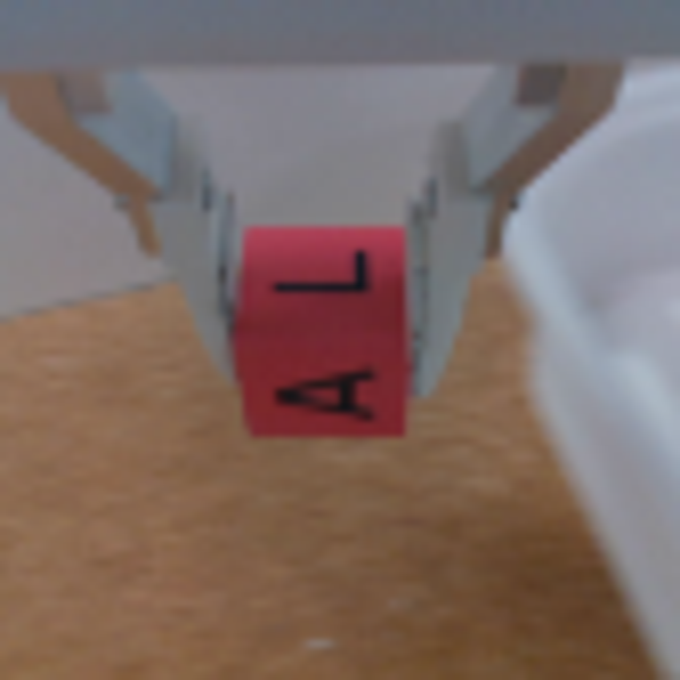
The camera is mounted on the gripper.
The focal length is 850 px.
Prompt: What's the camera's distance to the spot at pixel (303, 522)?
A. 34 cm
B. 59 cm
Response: A

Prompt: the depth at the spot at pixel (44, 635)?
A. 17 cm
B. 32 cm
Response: B

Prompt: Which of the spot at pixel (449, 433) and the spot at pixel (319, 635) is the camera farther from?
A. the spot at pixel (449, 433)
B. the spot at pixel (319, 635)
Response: A

